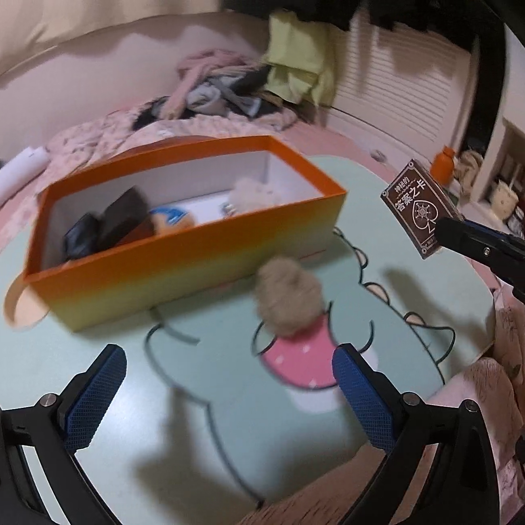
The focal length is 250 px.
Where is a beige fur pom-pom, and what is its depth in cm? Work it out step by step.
Pixel: (290, 303)
Opposite edges: (268, 261), (305, 328)
Span in the image = √((305 - 268)² + (328 - 261)²) = 77 px
Physical span ≈ 5.3 cm
Distance = focal length · physical span / span in the image = 250 · 5.3 / 77 = 17.2 cm
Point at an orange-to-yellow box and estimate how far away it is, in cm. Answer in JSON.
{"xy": [124, 279], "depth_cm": 15.1}
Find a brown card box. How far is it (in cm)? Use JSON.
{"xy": [414, 197], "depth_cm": 13.5}
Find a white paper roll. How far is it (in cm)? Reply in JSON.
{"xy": [30, 161], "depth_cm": 76.6}
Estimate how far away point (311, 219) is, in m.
0.181
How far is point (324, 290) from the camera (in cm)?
20.2
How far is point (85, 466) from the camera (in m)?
0.106
